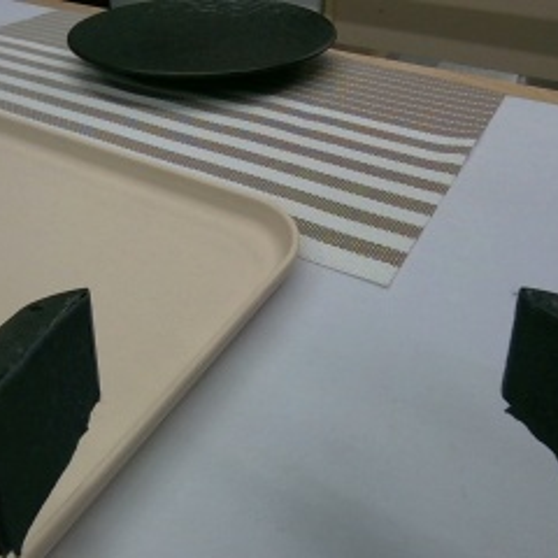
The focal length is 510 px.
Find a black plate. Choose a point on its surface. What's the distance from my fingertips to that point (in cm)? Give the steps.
Where the fingertips would meet: at (296, 317), depth ≈ 11.2 cm
Black plate: at (163, 40), depth ≈ 41.4 cm
Forward = object depth - fingertip depth = 41.4 - 11.2 = 30.2 cm
Right of the fingertips ≈ -8.5 cm
Down from the fingertips ≈ -20.6 cm
Straight-line distance = sqrt(forward^2 + right^2 + down^2) = sqrt(30.2^2 + (-8.5)^2 + (-20.6)^2) = 37.5 cm
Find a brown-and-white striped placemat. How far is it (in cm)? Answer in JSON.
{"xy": [345, 142], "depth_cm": 29.9}
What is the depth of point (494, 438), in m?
0.153
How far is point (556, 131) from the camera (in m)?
0.314
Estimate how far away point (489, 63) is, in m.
1.260
